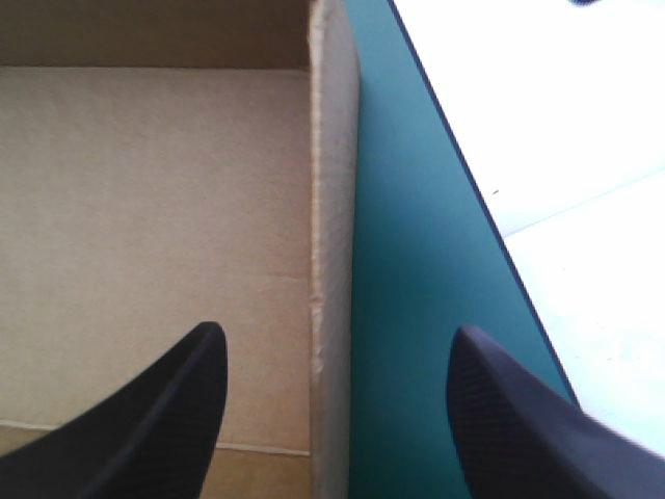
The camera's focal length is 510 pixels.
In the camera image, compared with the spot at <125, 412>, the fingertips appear higher.
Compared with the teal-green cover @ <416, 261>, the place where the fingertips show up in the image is lower.
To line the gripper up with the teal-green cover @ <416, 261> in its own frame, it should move 36 millimetres to the right and 23 millimetres down.
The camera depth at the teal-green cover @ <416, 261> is 229 millimetres.
